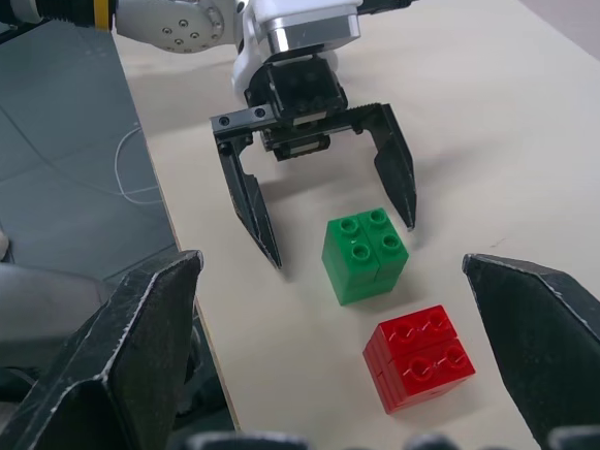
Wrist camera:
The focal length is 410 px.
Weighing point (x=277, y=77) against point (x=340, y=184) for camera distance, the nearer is point (x=277, y=77).
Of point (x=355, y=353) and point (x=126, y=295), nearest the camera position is point (x=126, y=295).
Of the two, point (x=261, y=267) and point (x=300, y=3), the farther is point (x=261, y=267).
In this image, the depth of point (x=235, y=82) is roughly 0.236 m.
